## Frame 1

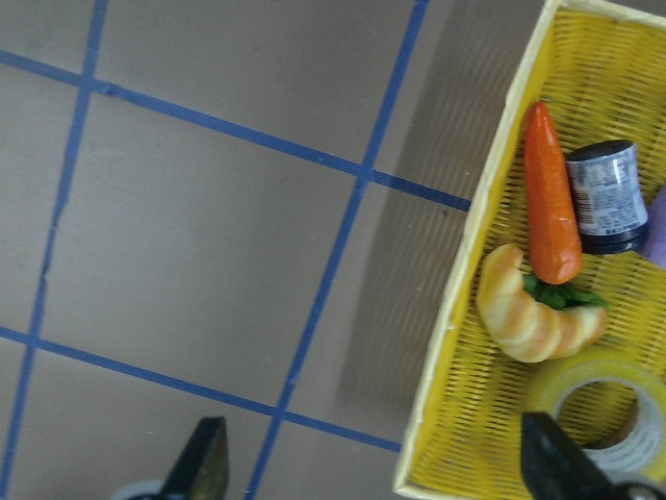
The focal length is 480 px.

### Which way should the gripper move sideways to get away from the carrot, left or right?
Left.

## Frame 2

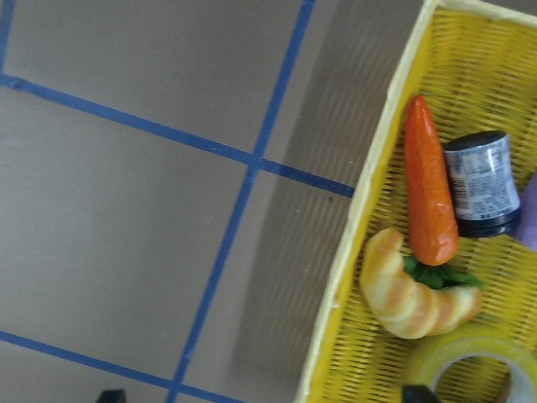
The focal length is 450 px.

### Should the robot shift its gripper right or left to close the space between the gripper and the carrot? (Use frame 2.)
Right.

